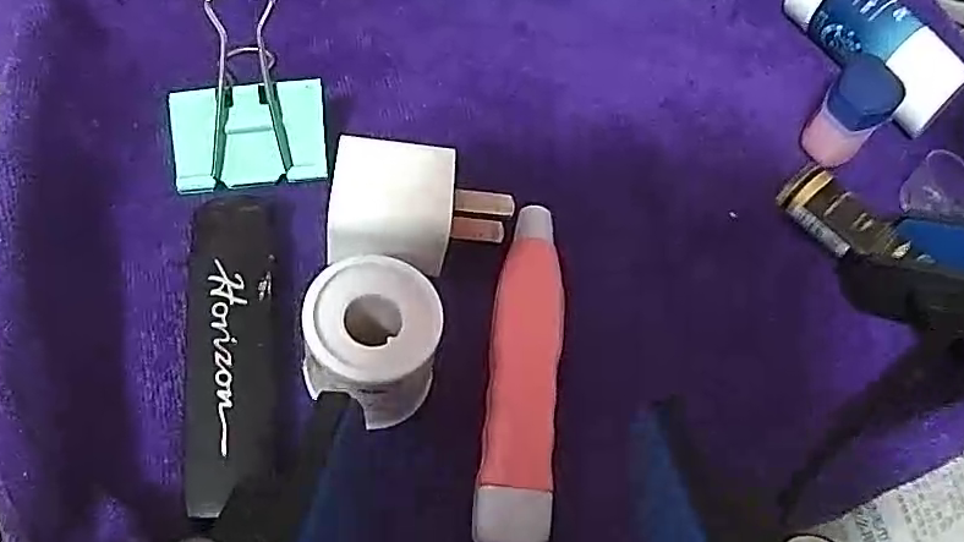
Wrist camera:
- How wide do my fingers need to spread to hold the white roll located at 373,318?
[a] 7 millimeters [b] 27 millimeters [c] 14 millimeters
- [b] 27 millimeters
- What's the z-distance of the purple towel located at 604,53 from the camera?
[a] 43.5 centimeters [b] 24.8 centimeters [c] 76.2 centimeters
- [b] 24.8 centimeters
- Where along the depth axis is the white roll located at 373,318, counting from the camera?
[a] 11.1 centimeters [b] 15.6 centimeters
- [b] 15.6 centimeters
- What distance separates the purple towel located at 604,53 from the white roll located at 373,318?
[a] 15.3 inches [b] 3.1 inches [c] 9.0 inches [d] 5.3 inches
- [d] 5.3 inches
